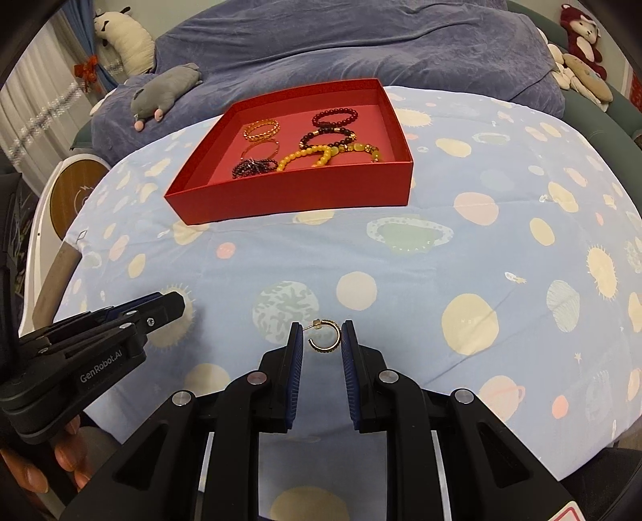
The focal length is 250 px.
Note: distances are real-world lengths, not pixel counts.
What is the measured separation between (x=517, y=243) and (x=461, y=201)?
0.068 metres

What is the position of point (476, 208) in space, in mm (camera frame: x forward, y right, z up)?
(199, 146, 58)

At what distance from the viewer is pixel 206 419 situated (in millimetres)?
63

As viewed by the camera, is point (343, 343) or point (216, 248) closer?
point (343, 343)

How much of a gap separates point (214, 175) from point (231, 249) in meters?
0.145

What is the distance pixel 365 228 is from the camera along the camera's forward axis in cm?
20.9

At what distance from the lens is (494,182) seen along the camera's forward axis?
0.697 feet

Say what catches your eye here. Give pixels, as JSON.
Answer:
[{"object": "round wooden stool", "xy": [72, 196]}]

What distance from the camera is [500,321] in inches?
5.76

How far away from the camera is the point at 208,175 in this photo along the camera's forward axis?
29.2 centimetres

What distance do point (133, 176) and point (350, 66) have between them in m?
0.756

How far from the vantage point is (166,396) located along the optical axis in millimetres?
161

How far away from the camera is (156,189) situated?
1.061 ft

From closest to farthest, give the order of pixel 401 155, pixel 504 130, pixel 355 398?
pixel 355 398 < pixel 401 155 < pixel 504 130

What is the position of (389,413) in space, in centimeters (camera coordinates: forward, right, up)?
(6.6, 2.1, -4.5)

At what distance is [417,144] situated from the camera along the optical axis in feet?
0.854

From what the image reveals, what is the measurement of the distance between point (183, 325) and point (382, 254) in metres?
0.182

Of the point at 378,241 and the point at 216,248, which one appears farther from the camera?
the point at 216,248
